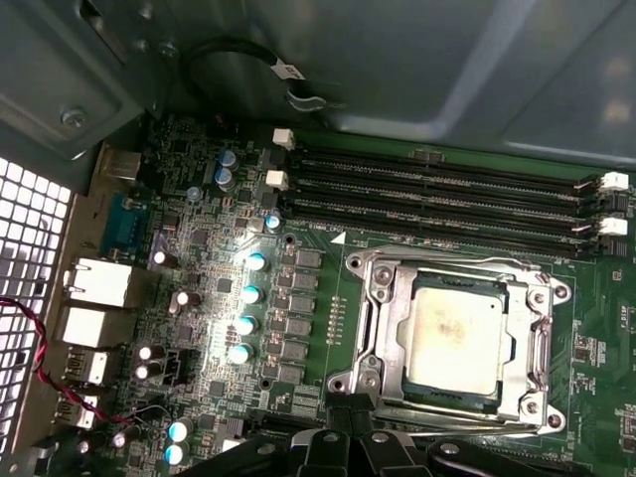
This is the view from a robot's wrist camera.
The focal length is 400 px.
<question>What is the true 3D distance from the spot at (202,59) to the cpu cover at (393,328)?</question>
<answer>About 5.3 inches, straight-line.</answer>
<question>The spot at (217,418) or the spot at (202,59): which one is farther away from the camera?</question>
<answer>My answer is the spot at (217,418).</answer>
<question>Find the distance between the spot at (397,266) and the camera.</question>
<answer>Roughly 7.0 inches.</answer>
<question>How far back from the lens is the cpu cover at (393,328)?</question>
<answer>Approximately 6.8 inches.</answer>
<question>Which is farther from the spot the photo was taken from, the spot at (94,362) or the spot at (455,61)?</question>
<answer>The spot at (94,362), I'd say.</answer>
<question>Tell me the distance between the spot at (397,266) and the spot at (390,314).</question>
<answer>About 0.8 inches, straight-line.</answer>
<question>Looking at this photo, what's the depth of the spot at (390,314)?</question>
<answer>Depth: 6.8 inches.</answer>
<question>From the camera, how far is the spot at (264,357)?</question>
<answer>7.0 inches from the camera.</answer>
